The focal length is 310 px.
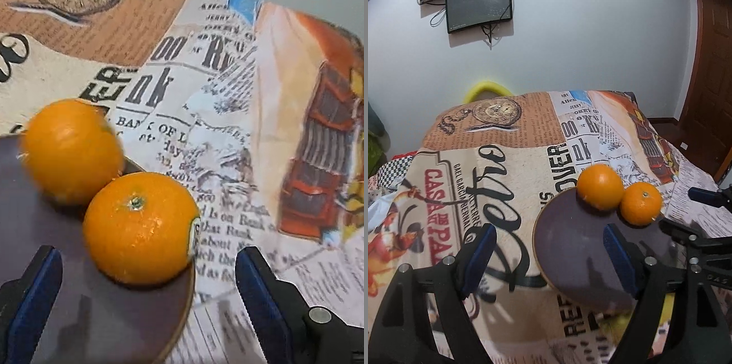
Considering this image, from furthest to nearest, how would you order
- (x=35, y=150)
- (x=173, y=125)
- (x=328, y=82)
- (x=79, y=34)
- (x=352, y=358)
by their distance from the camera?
(x=79, y=34)
(x=328, y=82)
(x=173, y=125)
(x=35, y=150)
(x=352, y=358)

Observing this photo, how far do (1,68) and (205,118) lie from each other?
218 millimetres

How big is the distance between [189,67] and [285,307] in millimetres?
269

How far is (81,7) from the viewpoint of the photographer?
1.199 feet

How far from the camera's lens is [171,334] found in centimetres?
14.6

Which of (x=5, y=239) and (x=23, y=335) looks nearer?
(x=23, y=335)

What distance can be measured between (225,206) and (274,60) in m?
0.197

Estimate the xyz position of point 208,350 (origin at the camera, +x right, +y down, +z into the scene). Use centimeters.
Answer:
(1.6, 9.0, 15.2)

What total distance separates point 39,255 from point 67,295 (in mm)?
74

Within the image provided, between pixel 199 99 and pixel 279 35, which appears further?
pixel 279 35

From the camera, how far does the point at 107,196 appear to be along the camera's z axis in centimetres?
16.0

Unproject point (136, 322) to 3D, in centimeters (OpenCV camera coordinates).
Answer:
(-2.3, 7.4, 15.4)

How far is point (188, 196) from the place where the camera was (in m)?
0.165

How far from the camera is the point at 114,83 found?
29.6 centimetres

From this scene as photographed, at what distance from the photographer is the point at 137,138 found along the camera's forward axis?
0.819ft

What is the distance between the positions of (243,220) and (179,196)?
66 mm

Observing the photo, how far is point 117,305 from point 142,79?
0.699 feet

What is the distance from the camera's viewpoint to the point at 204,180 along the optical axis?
0.749ft

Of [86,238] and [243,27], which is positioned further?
[243,27]

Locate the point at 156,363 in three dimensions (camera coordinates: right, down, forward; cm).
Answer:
(-1.0, 8.7, 13.3)

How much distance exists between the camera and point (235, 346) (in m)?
0.154

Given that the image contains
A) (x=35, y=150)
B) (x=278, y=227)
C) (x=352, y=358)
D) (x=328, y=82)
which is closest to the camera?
(x=352, y=358)

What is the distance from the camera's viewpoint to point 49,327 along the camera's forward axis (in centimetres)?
14.5
